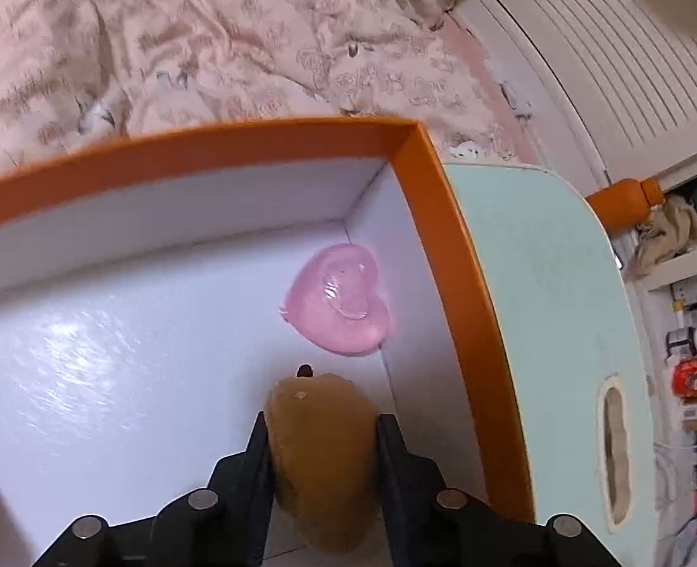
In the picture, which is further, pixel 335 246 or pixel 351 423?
pixel 335 246

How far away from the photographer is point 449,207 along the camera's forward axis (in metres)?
0.101

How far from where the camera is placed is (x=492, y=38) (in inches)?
27.73

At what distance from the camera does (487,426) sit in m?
0.097

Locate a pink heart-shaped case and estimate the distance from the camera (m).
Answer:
(340,296), 0.140 m

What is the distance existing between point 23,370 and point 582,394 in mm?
276

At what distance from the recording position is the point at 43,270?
109 millimetres

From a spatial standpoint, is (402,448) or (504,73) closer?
(402,448)

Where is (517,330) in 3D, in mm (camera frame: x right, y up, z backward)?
(88, -22, -187)

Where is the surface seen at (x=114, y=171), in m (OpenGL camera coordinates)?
(-0.060, 0.031, -0.086)

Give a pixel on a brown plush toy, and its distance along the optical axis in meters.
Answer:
[320,460], 0.097 meters

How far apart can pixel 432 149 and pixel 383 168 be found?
0.023 m

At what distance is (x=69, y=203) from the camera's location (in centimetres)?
8.8

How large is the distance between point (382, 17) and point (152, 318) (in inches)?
22.03

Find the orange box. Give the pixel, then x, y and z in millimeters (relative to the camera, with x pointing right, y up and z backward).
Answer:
(440, 246), at (26, 11, -107)

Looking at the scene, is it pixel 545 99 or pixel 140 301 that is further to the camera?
pixel 545 99

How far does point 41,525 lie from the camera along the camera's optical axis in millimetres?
89

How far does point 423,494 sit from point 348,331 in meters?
0.071

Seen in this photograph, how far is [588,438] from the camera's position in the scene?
18.5cm

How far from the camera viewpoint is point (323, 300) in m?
0.140
